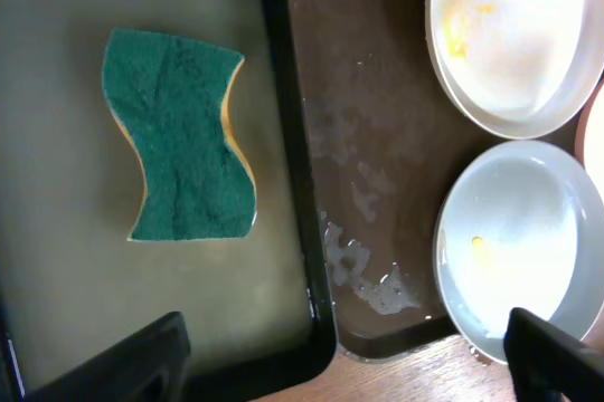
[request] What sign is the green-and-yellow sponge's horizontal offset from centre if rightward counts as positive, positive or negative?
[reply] Negative.
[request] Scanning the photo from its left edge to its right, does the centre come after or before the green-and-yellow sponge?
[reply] After.
